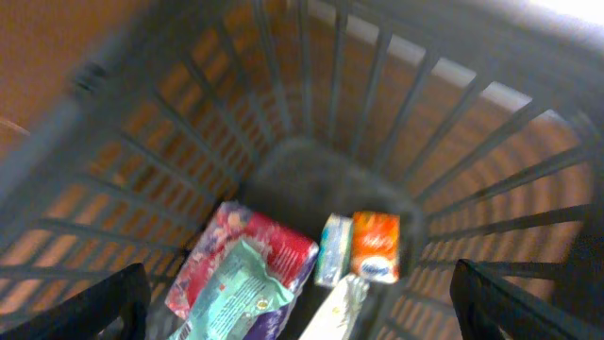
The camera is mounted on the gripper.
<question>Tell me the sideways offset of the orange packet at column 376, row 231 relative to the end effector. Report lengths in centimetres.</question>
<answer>right: 8.4 centimetres</answer>
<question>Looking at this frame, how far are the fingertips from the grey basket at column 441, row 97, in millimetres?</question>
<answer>roughly 188 millimetres</answer>
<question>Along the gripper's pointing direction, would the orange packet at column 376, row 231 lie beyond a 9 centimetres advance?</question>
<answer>yes</answer>
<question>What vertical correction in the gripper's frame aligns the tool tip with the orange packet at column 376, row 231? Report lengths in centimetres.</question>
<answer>down: 14.4 centimetres</answer>
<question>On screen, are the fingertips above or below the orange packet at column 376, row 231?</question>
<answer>below</answer>
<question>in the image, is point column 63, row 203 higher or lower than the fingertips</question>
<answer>higher</answer>
